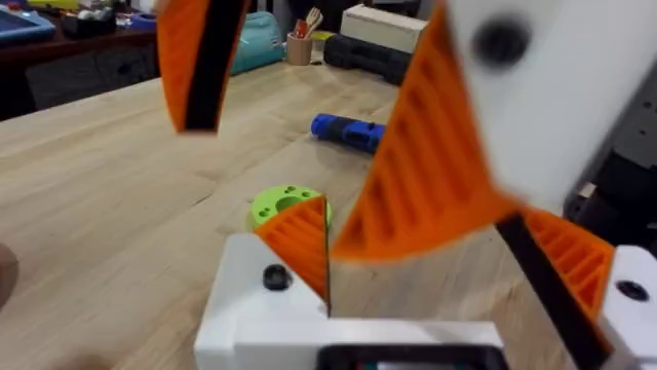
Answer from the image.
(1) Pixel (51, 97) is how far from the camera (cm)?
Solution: 215.5 cm.
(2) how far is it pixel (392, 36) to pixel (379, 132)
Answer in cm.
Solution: 44.3 cm.
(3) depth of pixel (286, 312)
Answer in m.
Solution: 0.123 m.
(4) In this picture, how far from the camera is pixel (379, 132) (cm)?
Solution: 55.6 cm.
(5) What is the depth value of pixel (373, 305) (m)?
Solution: 0.342 m.
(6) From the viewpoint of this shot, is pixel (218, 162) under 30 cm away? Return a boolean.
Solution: False
